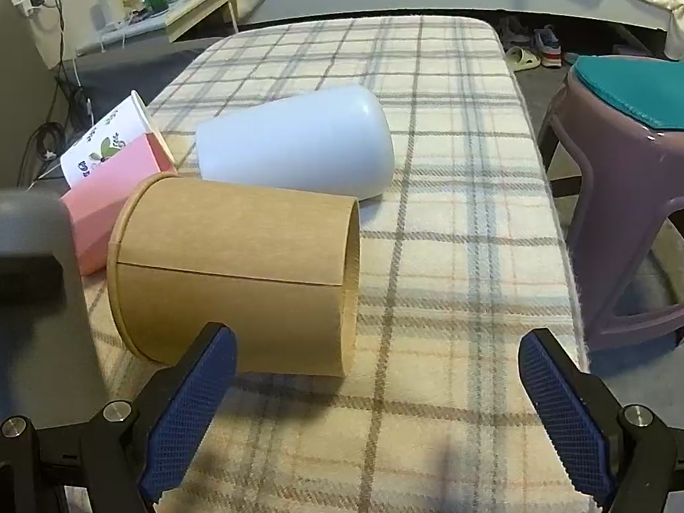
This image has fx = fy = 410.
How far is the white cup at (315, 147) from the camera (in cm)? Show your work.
Actual size ≈ 10.2 cm
Endpoints: (197, 165), (391, 137)
Size in pixels = √((391 - 197)² + (165 - 137)²) = 196 px
Depth = focal length × actual size / size in pixels = 410 × 10.2 / 196 = 21.3 cm
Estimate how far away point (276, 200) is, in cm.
14.5
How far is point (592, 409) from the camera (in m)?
0.071
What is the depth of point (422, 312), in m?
0.191
